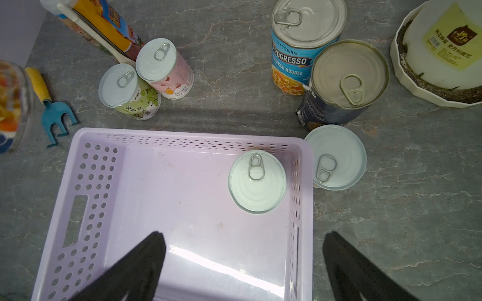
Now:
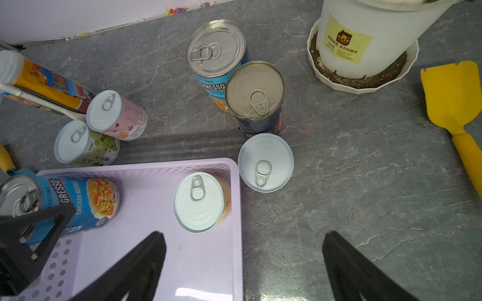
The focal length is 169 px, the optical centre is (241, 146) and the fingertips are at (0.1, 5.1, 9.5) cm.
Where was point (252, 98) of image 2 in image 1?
[345, 83]
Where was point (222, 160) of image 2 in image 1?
[295, 143]
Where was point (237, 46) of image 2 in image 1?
[335, 18]
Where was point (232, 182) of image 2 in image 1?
[304, 170]
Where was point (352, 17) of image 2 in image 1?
out of view
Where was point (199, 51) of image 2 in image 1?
[286, 14]
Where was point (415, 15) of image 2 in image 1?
out of view
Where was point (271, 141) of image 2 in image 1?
[344, 136]
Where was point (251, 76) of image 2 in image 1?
[347, 56]
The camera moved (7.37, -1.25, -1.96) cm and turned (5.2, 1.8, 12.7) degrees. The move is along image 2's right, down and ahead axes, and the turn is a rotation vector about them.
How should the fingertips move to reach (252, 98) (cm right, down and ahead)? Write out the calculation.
In image 1: (345, 83)
Lens distortion: small
With the camera's turn undone = (345, 83) rotated by (-5.2, -1.8, -12.7) degrees = (321, 81)
Parallax in x = 321 - 252 = 69 px
Pixels from centre = 321 - 241 = 80 px
Depth = (focal length * move right - pixels from centre * move ahead) / parallax = (169 * 7.37 - 80 * (-1.96)) / 69 = (1245.53 - (-156.8)) / 69 = 1402.33 / 69 = 20.3 cm
Right of the camera ≈ 1.3 cm
Down from the camera ≈ -5.4 cm
Offset = (right, down, depth) - fingertips = (1.3, -5.4, 20.3) - (0.1, 5.1, 9.5) = (1.2, -10.5, 10.8) cm
Between the fingers? no
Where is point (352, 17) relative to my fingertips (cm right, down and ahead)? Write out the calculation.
In image 1: out of view, so can't triangulate
Estimated depth ≈ 20.0 cm
Right of the camera ≈ 13.2 cm
Down from the camera ≈ -14.3 cm
Offset = (right, down, depth) - fingertips = (13.2, -14.3, 20.0) - (0.1, 5.1, 9.5) = (13.1, -19.4, 10.5) cm
Between the fingers? no
